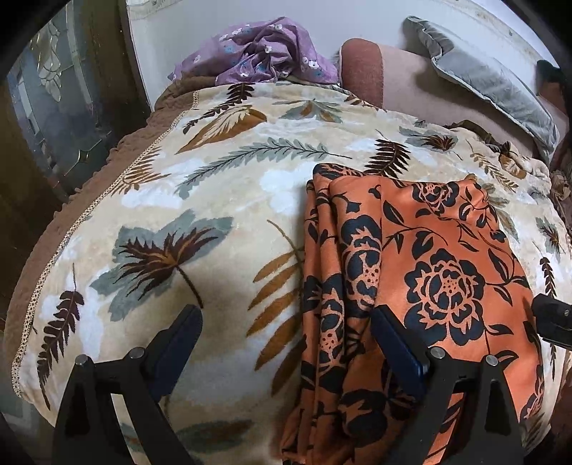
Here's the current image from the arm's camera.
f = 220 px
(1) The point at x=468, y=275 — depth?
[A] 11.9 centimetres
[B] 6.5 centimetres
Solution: A
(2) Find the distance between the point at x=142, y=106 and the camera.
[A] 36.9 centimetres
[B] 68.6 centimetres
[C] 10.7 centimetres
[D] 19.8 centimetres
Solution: B
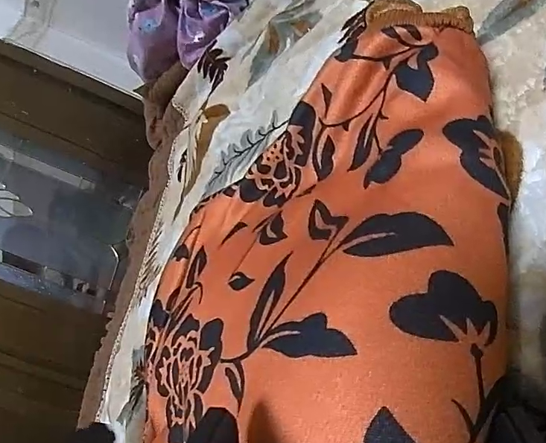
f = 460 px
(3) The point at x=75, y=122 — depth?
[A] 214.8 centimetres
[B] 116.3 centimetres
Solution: B
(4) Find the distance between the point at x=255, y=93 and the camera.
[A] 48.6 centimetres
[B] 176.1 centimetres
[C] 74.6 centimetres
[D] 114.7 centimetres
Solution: A
